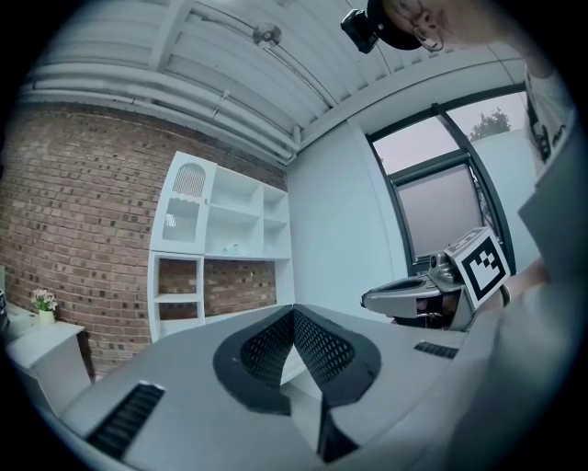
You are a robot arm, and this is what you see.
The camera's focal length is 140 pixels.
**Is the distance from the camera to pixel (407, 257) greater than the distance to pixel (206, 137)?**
No.

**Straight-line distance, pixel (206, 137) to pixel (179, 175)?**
approx 32in

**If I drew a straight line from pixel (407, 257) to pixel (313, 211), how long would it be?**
38in

